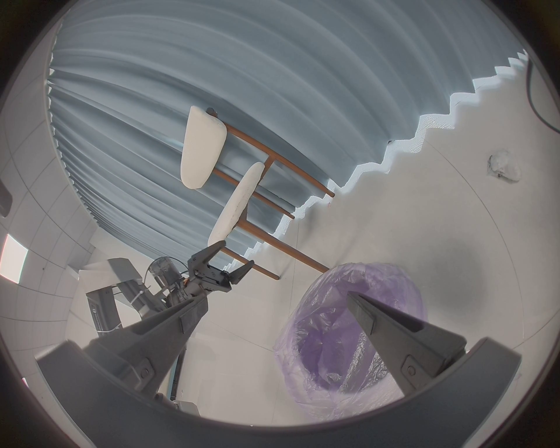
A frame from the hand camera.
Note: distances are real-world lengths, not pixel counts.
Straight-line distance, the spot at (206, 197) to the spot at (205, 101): 602 millimetres.
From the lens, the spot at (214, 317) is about 1511 millimetres away.
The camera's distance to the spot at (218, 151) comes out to 652 millimetres.
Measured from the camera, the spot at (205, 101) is 508 millimetres away.
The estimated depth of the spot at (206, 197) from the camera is 955 millimetres.
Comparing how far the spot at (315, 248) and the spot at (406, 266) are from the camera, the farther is the spot at (315, 248).
